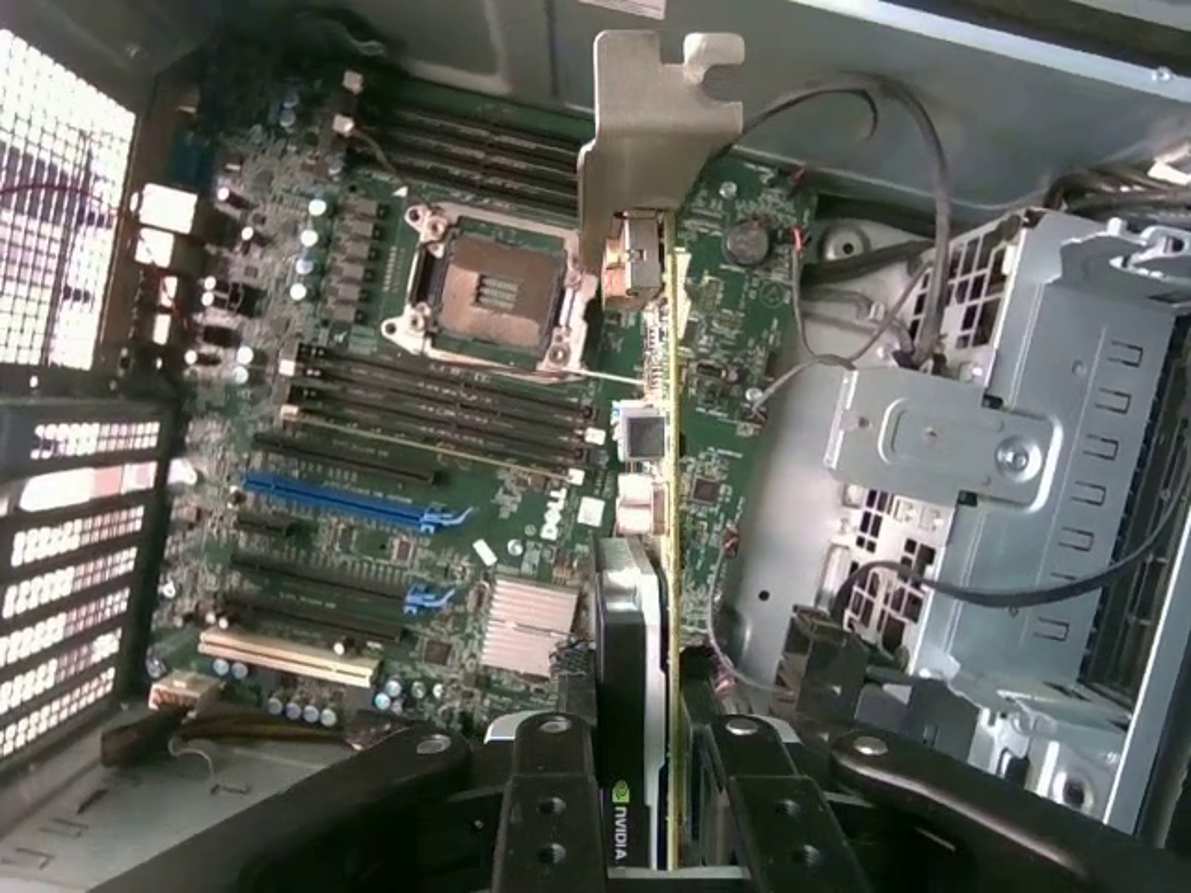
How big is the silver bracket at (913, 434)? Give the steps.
Real size: about 8.7 cm
Edge pixels: (836, 417), (1045, 465)
Size in the image = sqrt((1045 - 836)^2 + (465 - 417)^2) = 214 px
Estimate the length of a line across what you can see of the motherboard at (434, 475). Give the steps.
Real size: about 30.6 cm
Edge pixels: (397, 714), (494, 99)
Size in the image = sqrt((494 - 397)^2 + (714 - 99)^2) = 623 px
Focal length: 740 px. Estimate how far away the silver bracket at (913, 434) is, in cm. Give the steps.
Distance from the camera = focal length * real size / size in the image = 740 * 8.7 / 214 = 30.1 cm
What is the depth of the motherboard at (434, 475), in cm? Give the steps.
Distance from the camera = focal length * real size / size in the image = 740 * 30.6 / 623 = 36.3 cm
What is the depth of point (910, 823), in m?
0.093
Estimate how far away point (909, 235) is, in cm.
38.0
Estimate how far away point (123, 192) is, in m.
0.316
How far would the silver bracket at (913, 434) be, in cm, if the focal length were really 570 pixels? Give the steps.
Distance from the camera = focal length * real size / size in the image = 570 * 8.7 / 214 = 23.2 cm
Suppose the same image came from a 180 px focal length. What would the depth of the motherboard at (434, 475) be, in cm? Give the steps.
Distance from the camera = focal length * real size / size in the image = 180 * 30.6 / 623 = 8.8 cm
